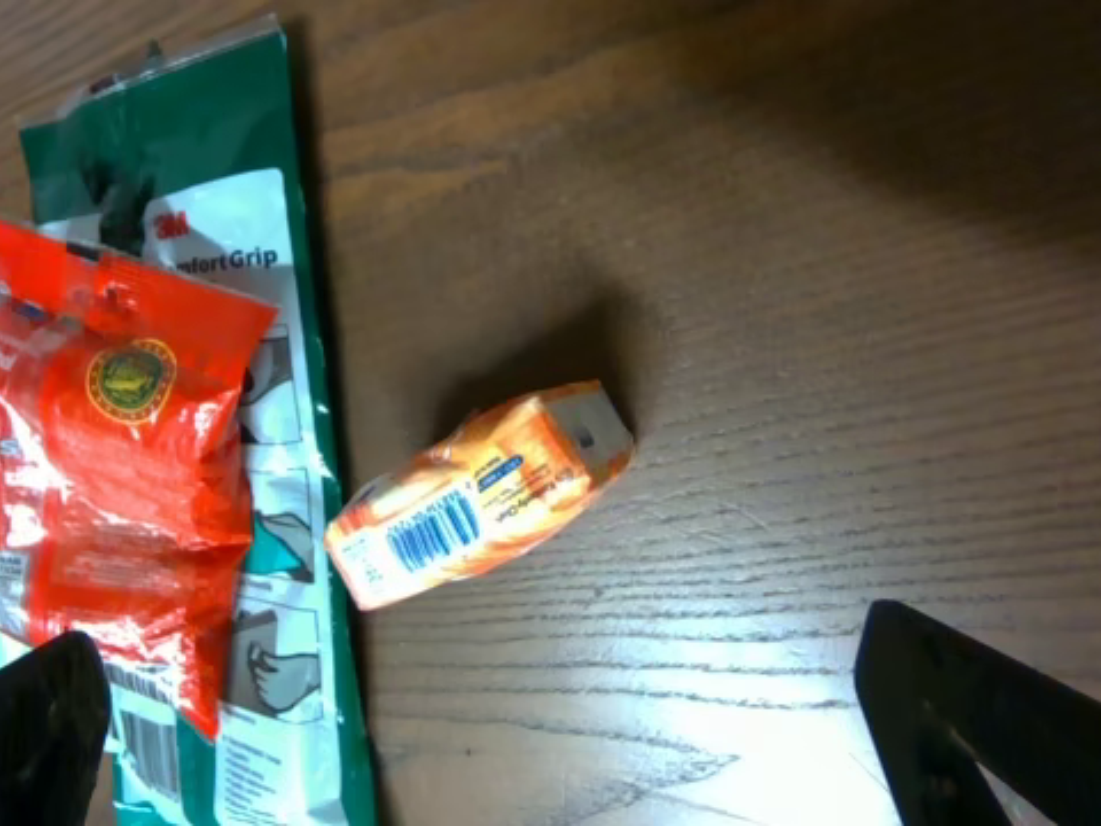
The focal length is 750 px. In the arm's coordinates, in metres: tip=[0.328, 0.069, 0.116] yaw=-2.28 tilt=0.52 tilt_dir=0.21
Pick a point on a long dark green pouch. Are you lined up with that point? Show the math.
Long dark green pouch: at (161, 159)
Where the gripper would land: (652, 483)
Error right in the picture ~ -0.166 m
Error up in the picture ~ 0.100 m
Picture right, in the arm's axes = (cos(yaw), sin(yaw)) = (cos(-2.28), sin(-2.28)) = (-0.651, -0.759)
Picture up, in the arm's axes = (-sin(yaw), cos(yaw)) = (0.759, -0.651)
Move = error right * picture right + error up * picture up = -0.166 * (-0.651, -0.759) + 0.100 * (0.759, -0.651) = (0.184, 0.061) m
Goal = tip + move = (0.328, 0.069) + (0.184, 0.061) = (0.512, 0.130) m
Length of the move = sqrt(0.184**2 + 0.061**2) = 0.194 m
Lined up (within 0.02 m)? 0.194 >= 0.02, so no
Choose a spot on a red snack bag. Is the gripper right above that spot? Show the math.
Red snack bag: at (115, 340)
Where the gripper would land: (652, 483)
Error right in the picture ~ -0.152 m
Error up in the picture ~ 0.039 m
Picture right, in the arm's axes = (cos(yaw), sin(yaw)) = (cos(-2.28), sin(-2.28)) = (-0.651, -0.759)
Picture up, in the arm's axes = (-sin(yaw), cos(yaw)) = (0.759, -0.651)
Move = error right * picture right + error up * picture up = -0.152 * (-0.651, -0.759) + 0.039 * (0.759, -0.651) = (0.129, 0.090) m
Goal = tip + move = (0.328, 0.069) + (0.129, 0.090) = (0.457, 0.159) m
Length of the move = sqrt(0.129**2 + 0.090**2) = 0.157 m
Lined up (within 0.02 m)? 0.157 >= 0.02, so no
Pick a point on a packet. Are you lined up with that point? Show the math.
Packet: at (441, 519)
Where the gripper would land: (652, 483)
Error right in the picture ~ -0.040 m
Error up in the picture ~ -0.001 m
Picture right, in the arm's axes = (cos(yaw), sin(yaw)) = (cos(-2.28), sin(-2.28)) = (-0.651, -0.759)
Picture up, in the arm's axes = (-sin(yaw), cos(yaw)) = (0.759, -0.651)
Move = error right * picture right + error up * picture up = -0.040 * (-0.651, -0.759) + (-0.001) * (0.759, -0.651) = (0.025, 0.031) m
Goal = tip + move = (0.328, 0.069) + (0.025, 0.031) = (0.353, 0.100) m
Length of the move = sqrt(0.025**2 + 0.031**2) = 0.040 m
Lined up (within 0.02 m)? 0.040 >= 0.02, so no
